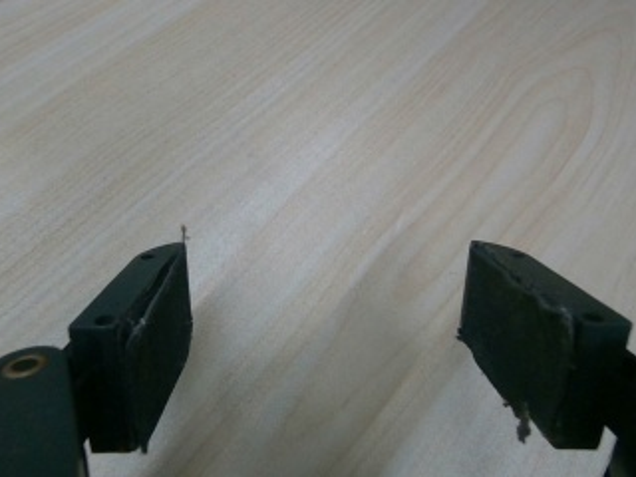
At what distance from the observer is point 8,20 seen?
5.71 inches

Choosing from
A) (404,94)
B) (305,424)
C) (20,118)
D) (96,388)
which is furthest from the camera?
(404,94)

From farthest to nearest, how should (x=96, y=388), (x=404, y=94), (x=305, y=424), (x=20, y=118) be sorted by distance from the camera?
(x=404, y=94), (x=20, y=118), (x=305, y=424), (x=96, y=388)

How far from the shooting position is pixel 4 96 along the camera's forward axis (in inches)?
5.22

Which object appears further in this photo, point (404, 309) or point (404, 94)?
point (404, 94)

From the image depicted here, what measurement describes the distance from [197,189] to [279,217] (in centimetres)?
2.6

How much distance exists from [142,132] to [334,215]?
0.218 ft

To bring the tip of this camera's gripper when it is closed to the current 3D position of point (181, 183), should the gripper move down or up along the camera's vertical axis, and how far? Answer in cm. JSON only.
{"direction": "up", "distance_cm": 2.4}

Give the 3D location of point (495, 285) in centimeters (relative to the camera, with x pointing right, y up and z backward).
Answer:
(3.4, -0.9, -8.4)

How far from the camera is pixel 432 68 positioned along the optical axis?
162mm

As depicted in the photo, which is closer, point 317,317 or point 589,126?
point 317,317

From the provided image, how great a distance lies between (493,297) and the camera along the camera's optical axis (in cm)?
8.4

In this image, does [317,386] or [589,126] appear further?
[589,126]

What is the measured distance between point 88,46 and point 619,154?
0.190m

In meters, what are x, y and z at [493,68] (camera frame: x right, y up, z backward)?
(0.066, 0.064, -0.166)

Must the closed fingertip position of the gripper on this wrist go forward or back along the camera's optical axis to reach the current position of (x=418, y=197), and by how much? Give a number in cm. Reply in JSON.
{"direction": "forward", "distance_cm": 2.4}

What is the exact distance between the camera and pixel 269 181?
133 mm

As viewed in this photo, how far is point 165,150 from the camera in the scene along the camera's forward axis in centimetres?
13.2

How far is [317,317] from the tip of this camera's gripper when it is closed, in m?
0.015

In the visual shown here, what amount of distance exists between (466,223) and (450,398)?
0.053 metres

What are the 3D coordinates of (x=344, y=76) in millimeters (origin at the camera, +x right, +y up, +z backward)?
(9, 58, -154)

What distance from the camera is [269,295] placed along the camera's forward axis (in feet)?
0.388

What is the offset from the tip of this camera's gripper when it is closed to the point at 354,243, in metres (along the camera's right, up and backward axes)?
(0.007, 0.006, -0.014)

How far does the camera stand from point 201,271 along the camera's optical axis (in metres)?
0.118

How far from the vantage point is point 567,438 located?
7.0cm

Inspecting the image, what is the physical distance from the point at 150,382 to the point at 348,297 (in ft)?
0.208
